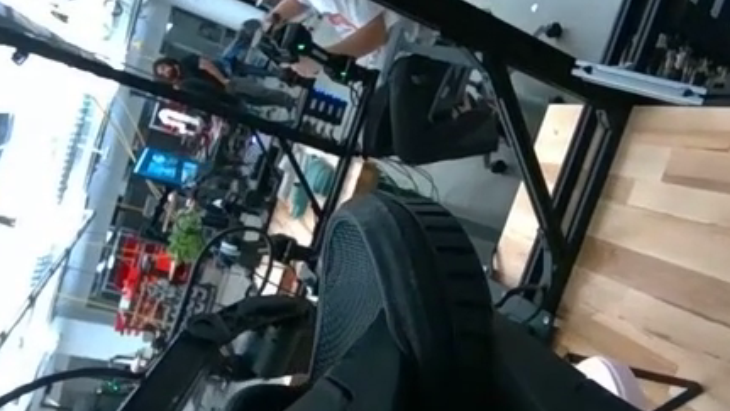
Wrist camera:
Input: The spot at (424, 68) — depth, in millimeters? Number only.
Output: 2168
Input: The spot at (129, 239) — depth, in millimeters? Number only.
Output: 5047
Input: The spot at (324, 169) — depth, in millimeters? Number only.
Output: 2284
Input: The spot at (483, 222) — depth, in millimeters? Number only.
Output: 2692
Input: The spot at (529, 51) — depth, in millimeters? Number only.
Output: 673
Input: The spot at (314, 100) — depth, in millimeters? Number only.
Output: 2883
